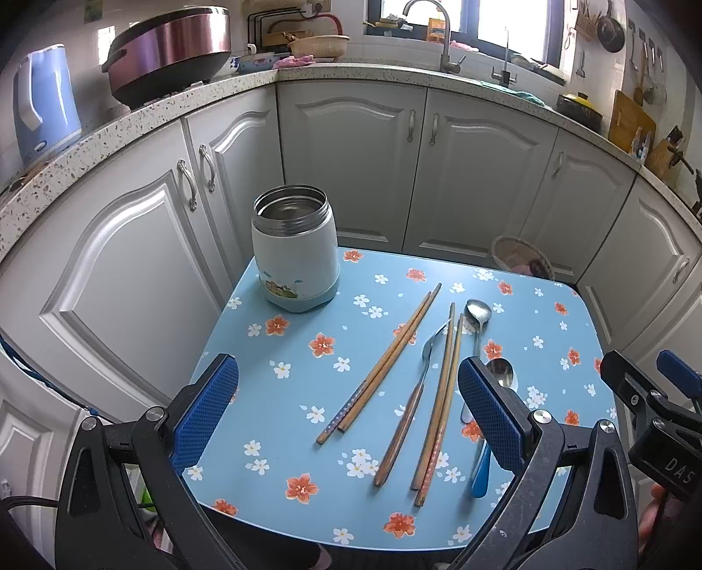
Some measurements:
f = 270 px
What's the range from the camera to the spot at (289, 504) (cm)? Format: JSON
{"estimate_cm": 19}
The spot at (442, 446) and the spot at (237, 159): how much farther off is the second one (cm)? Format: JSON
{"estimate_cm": 35}
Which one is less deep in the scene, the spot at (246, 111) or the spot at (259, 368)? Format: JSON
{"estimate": "spot at (259, 368)"}
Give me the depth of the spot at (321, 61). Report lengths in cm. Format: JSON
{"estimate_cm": 78}
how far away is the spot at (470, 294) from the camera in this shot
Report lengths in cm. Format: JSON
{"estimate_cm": 36}
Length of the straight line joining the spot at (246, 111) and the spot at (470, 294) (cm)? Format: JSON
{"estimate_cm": 66}
